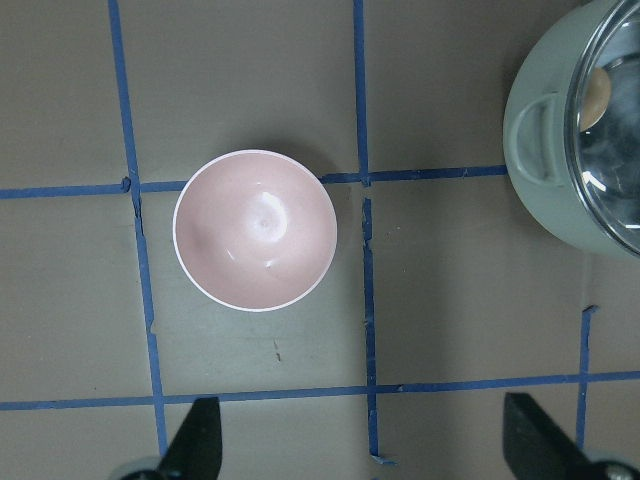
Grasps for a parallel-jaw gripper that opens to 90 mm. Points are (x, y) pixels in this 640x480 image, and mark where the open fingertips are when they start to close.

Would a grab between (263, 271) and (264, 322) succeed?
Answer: Yes

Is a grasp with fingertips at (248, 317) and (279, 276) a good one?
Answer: No

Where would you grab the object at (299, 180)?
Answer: [[266, 223], [277, 138]]

